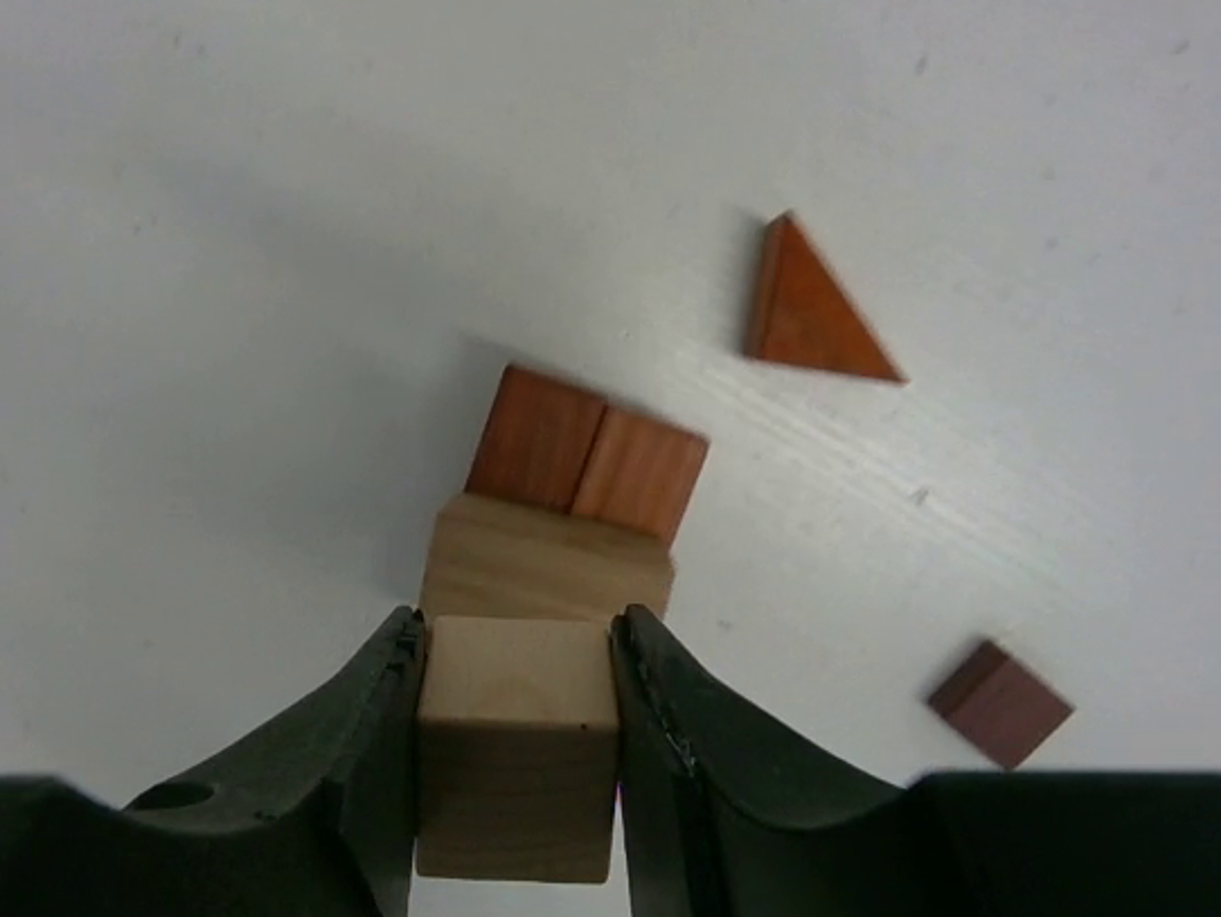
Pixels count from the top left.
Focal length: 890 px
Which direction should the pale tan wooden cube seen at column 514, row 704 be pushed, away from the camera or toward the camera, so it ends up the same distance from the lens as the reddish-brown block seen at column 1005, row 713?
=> away from the camera
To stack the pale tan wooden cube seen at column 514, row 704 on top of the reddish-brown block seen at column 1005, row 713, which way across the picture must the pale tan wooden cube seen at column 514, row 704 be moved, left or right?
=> right
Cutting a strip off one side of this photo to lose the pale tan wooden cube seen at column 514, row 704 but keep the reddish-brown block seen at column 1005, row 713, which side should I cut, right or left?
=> left
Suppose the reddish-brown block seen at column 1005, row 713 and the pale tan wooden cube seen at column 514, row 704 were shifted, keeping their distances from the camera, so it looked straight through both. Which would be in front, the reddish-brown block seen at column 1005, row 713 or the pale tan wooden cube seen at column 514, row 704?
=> the pale tan wooden cube
